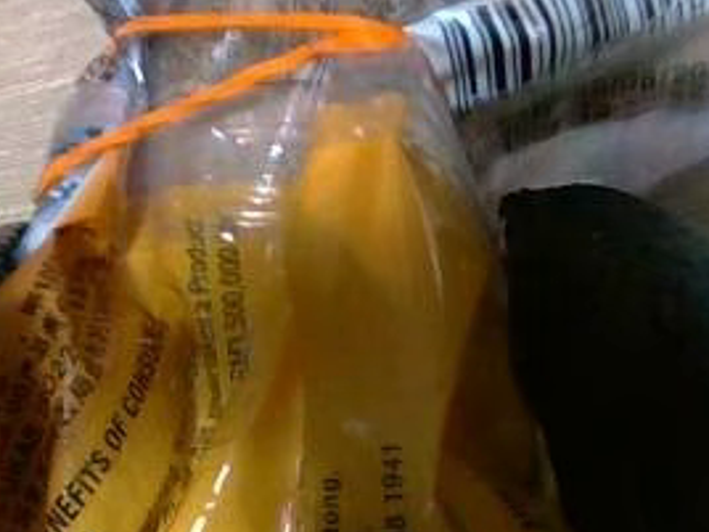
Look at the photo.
Query: Between pixel column 458, row 183 and pixel column 466, row 400, how far is it in m?
Result: roughly 0.018 m
Query: need distance pixel column 123, row 297 to pixel column 525, row 400
Measure in m.
Result: roughly 0.032 m
Query: From where this photo was taken, how far away is pixel column 458, row 183 in m?
Result: roughly 0.088 m
Query: Estimate how far pixel column 466, row 279 lies from pixel column 167, row 199 in the physical scene. Measure in m.
Result: roughly 0.024 m
Query: How far back from the lens is pixel column 466, row 279 in m?
Result: roughly 0.084 m
Query: From where the camera stands, is pixel column 578, row 123 or pixel column 466, row 400 closer?
Result: pixel column 466, row 400
